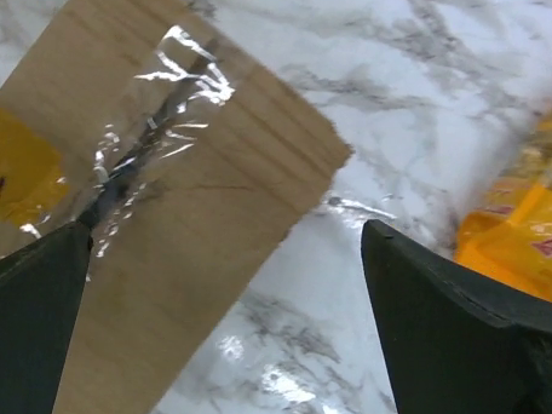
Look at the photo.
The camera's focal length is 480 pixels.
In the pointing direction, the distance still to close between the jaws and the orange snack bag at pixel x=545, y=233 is 8.6 cm.
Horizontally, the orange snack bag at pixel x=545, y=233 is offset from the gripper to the right.
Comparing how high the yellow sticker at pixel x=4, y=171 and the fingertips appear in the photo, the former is higher.
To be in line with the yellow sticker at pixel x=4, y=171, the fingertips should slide 11.1 cm to the left.
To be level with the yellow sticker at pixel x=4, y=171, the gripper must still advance 6.9 cm.
